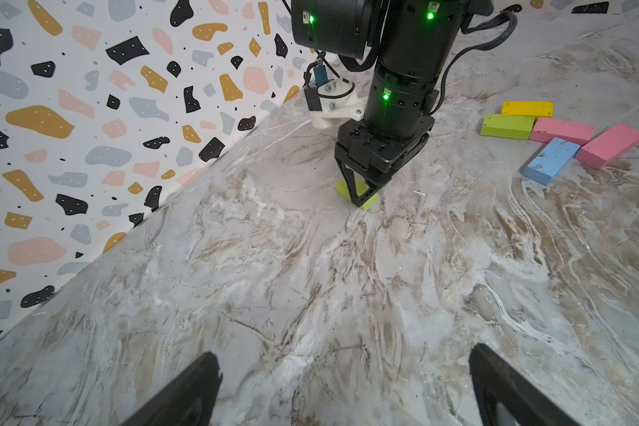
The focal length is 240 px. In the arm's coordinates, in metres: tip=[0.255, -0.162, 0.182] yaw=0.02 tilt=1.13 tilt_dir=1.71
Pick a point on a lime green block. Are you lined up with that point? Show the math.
Lime green block: pixel (502, 125)
Where the gripper would land if it went straight down: (379, 395)
Offset right in the picture ≈ 0.212 m
Offset up in the picture ≈ 0.301 m
Picture right, in the arm's axes = (cos(yaw), sin(yaw)) = (cos(0.02), sin(0.02)) = (1.000, 0.020)
Picture up, in the arm's axes = (-sin(yaw), cos(yaw)) = (-0.020, 1.000)
Move = offset right * picture right + offset up * picture up = 0.212 * (1.000, 0.020) + 0.301 * (-0.020, 1.000) = (0.206, 0.305) m
Goal = tip + move = (0.255, -0.162) + (0.206, 0.305) = (0.461, 0.143) m
Distance to move = sqrt(0.206^2 + 0.305^2) = 0.368 m
Lined up (within 0.02 m)? 0.368 >= 0.02, so no
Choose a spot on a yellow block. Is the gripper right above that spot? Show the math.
Yellow block: pixel (516, 109)
Where the gripper would land if it went straight down: (379, 395)
Offset right in the picture ≈ 0.243 m
Offset up in the picture ≈ 0.329 m
Picture right, in the arm's axes = (cos(yaw), sin(yaw)) = (cos(0.02), sin(0.02)) = (1.000, 0.020)
Picture up, in the arm's axes = (-sin(yaw), cos(yaw)) = (-0.020, 1.000)
Move = offset right * picture right + offset up * picture up = 0.243 * (1.000, 0.020) + 0.329 * (-0.020, 1.000) = (0.236, 0.334) m
Goal = tip + move = (0.255, -0.162) + (0.236, 0.334) = (0.491, 0.172) m
Distance to move = sqrt(0.236^2 + 0.334^2) = 0.409 m
Lined up (within 0.02 m)? 0.409 >= 0.02, so no
